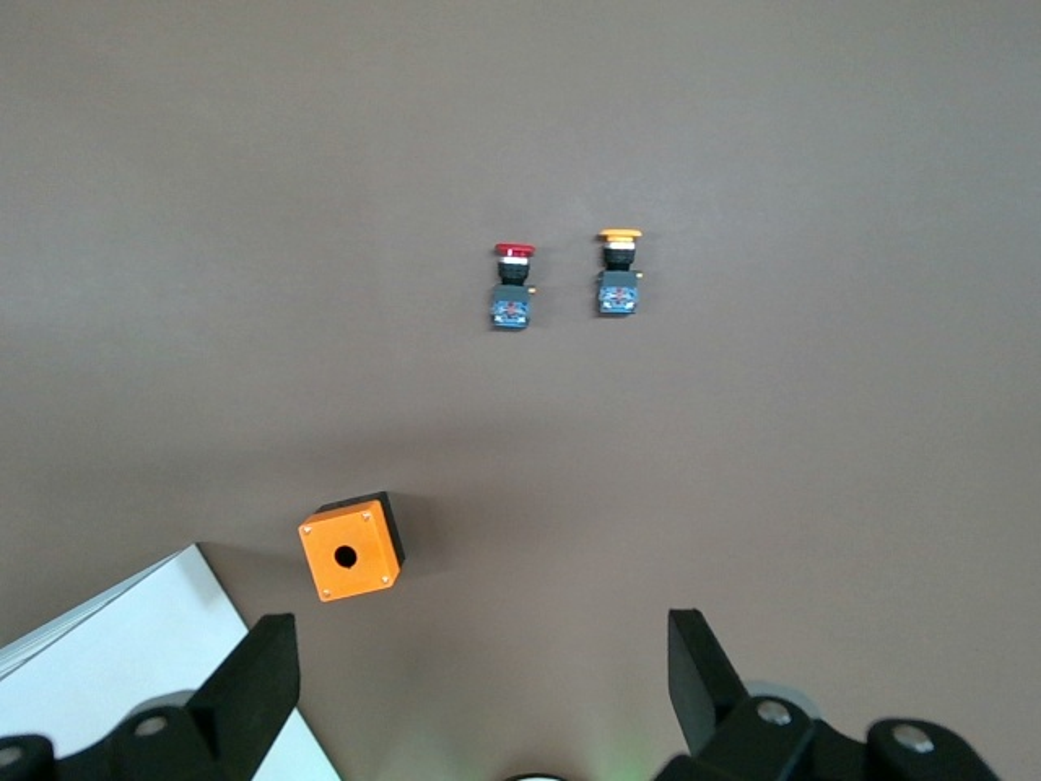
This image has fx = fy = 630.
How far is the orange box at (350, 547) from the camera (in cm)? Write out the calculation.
Real size ≈ 8.5 cm
Opposite edges: (307, 559), (397, 536)
Apparent size = √((397 − 307)² + (559 − 536)²) = 93 px
Distance = focal length × real size / apparent size = 630 × 8.5 / 93 = 57.6 cm
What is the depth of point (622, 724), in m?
0.67
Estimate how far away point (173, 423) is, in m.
0.64
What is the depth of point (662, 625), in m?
0.65
